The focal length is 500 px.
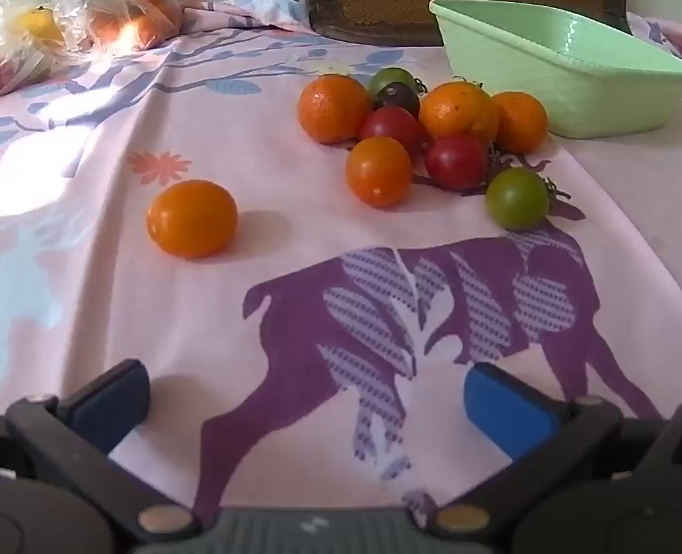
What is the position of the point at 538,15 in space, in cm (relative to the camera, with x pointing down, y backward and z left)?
(-22.2, -36.7, -17.3)

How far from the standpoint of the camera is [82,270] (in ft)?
0.556

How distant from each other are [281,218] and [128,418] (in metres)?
0.107

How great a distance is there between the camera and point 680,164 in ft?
0.878

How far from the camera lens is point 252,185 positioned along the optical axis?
0.722 feet

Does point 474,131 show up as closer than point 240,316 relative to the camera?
No

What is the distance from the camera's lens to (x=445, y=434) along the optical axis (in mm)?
139

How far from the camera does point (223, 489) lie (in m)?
0.123

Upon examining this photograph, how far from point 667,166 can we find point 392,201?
0.643ft

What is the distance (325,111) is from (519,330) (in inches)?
5.33

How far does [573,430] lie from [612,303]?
0.115 meters

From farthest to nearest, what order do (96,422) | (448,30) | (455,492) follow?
(448,30), (455,492), (96,422)

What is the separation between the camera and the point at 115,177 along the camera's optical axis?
21.2 cm

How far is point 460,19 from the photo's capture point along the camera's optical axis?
11.29 inches

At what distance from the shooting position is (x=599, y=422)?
83 millimetres

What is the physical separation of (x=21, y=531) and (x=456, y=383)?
0.128 meters

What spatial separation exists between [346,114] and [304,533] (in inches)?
8.12

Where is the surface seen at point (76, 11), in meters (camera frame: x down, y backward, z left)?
(-0.210, -0.318, 0.208)

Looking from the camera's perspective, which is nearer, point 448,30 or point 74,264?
point 74,264

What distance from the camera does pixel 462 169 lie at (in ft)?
0.701

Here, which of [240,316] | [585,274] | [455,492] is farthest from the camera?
[585,274]

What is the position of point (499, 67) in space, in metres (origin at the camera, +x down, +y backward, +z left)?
(-0.129, -0.283, -0.100)

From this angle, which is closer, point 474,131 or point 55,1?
point 474,131
